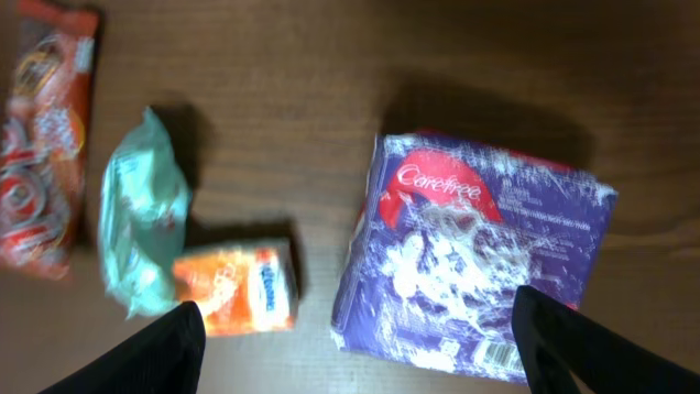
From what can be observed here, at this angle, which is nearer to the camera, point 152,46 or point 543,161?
point 543,161

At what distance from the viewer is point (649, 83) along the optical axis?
216 mm

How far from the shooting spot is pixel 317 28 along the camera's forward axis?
22.1 centimetres

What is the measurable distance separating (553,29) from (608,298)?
0.177 m

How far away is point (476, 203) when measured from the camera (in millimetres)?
172

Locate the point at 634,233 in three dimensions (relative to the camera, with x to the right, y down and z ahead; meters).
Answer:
(0.184, 0.024, 0.230)

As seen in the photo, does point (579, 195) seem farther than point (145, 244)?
No

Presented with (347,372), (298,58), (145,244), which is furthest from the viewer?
(347,372)

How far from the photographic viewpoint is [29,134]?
213mm

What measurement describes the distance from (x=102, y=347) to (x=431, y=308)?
0.246 m

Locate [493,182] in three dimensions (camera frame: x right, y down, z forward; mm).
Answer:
(69, -7, 172)

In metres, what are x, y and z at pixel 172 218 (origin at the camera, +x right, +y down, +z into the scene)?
(-0.111, 0.013, 0.222)

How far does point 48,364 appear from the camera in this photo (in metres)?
0.266

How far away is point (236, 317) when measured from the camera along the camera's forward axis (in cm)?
21.9

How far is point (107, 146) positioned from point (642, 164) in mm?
348

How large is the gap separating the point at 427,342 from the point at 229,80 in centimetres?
19.6

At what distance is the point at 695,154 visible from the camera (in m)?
0.221

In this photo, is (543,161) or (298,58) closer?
(543,161)

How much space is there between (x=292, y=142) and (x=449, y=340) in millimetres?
149

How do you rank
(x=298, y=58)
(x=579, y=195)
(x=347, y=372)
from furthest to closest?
1. (x=347, y=372)
2. (x=298, y=58)
3. (x=579, y=195)

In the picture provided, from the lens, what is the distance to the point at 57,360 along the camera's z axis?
265 millimetres

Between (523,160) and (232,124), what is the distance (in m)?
0.174

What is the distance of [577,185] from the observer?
0.173 m
